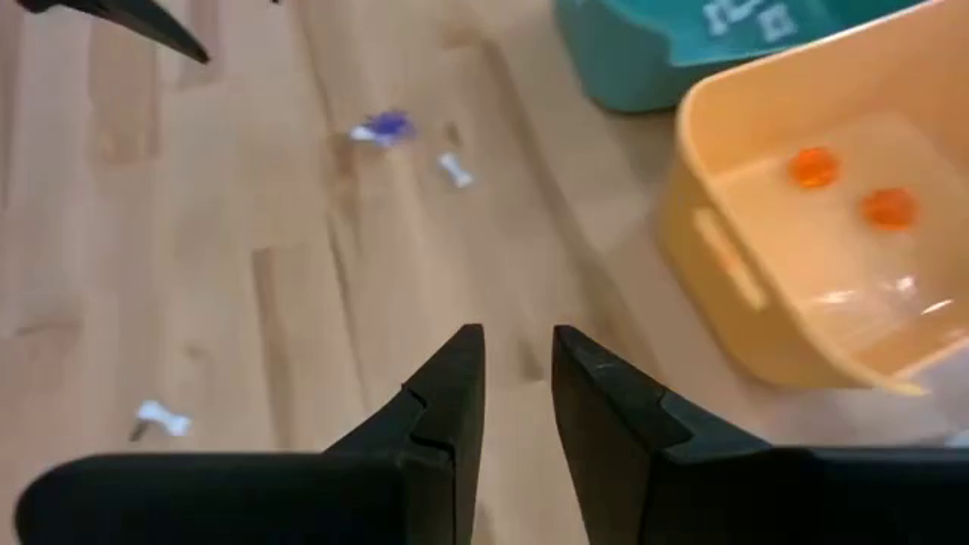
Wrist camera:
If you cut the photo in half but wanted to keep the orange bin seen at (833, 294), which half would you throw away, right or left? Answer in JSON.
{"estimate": "left"}
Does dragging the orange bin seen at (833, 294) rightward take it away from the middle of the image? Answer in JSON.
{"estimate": "yes"}
